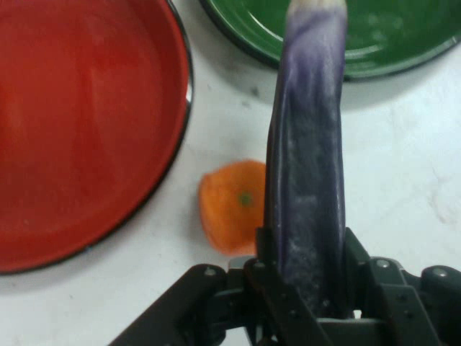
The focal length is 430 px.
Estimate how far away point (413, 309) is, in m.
0.104
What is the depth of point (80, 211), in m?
0.303
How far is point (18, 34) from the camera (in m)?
0.327
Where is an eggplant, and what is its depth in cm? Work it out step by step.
Position in the image: (305, 178)
Edge pixels: (267, 159), (341, 158)
Apparent size = sqrt((341 - 267)^2 + (159 - 158)^2) = 74 px
Physical size: about 3.1 cm
Depth = focal length * physical size / apparent size = 430 * 3.1 / 74 = 18.0 cm
